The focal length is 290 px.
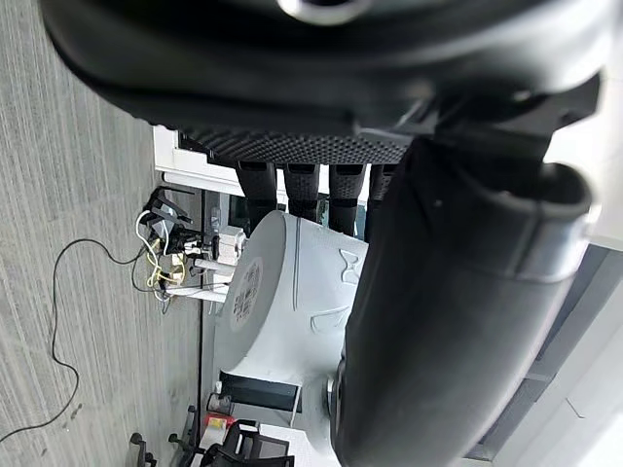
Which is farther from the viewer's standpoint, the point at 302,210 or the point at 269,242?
the point at 302,210

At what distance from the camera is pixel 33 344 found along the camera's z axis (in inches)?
36.90

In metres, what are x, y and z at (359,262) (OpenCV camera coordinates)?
(0.014, 0.006, 0.117)

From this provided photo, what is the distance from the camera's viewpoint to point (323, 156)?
3.50 inches

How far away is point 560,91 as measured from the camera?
45mm

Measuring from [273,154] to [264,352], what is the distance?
0.065m

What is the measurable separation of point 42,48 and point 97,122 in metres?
0.285

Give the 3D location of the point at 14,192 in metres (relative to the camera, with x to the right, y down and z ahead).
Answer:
(-0.869, -0.156, 0.796)

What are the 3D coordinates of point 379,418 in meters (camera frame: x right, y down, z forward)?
(0.011, 0.036, 0.061)

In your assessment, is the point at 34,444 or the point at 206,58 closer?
the point at 206,58

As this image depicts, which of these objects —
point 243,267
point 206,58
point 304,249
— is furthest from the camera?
point 243,267

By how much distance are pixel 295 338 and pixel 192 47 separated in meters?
0.083

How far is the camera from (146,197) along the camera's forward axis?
142.2cm

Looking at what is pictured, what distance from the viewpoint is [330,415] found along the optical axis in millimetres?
91

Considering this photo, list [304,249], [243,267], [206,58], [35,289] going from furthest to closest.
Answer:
[35,289]
[243,267]
[304,249]
[206,58]

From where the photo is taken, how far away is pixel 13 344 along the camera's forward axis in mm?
861

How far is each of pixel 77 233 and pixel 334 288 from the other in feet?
4.282

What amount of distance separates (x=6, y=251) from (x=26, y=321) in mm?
245

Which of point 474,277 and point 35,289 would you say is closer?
point 474,277

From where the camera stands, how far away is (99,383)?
1.308 meters

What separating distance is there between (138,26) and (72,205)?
1.296 metres

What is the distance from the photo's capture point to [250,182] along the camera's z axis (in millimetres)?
133

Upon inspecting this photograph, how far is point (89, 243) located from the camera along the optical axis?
1113mm
